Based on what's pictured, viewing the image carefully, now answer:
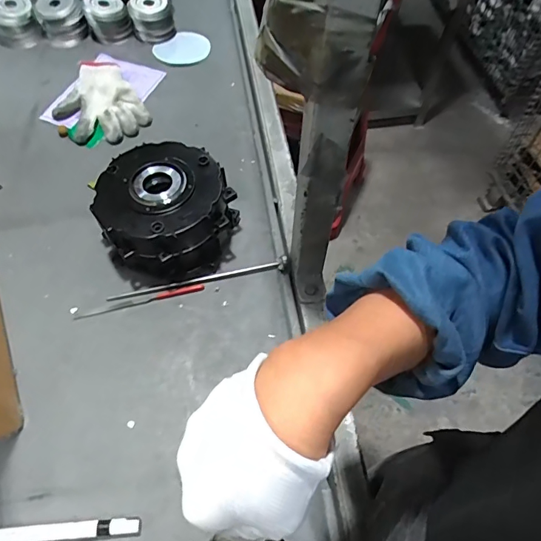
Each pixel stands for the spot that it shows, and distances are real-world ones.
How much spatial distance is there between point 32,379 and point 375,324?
47.3 cm

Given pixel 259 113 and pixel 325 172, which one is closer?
pixel 325 172

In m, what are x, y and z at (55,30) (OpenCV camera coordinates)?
(-0.435, -0.487, 0.900)

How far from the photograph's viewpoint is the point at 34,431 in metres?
0.518

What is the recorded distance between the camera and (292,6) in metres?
0.327

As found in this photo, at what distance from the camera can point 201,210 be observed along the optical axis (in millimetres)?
565

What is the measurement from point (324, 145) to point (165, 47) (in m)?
0.643

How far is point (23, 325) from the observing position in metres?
0.581

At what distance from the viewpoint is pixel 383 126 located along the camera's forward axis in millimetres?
1972

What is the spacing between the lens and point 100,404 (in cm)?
53.6

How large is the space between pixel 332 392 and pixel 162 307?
0.423 metres

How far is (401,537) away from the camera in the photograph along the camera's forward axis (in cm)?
37.4

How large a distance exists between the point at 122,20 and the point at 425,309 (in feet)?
3.028

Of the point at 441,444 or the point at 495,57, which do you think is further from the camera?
the point at 495,57

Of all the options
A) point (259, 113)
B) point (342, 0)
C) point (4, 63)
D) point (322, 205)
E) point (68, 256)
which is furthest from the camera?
point (4, 63)

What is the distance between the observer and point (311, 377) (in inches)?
8.66

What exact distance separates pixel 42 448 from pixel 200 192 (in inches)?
14.06

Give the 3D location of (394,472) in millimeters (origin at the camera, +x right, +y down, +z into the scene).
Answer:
(127, 208, 457)

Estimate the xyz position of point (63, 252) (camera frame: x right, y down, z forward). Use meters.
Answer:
(-0.301, -0.027, 0.647)

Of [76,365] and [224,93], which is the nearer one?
[76,365]

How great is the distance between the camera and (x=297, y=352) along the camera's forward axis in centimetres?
23.4

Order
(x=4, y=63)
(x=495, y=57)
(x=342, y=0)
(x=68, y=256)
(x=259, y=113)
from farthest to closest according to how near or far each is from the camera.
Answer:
(x=495, y=57), (x=4, y=63), (x=259, y=113), (x=68, y=256), (x=342, y=0)
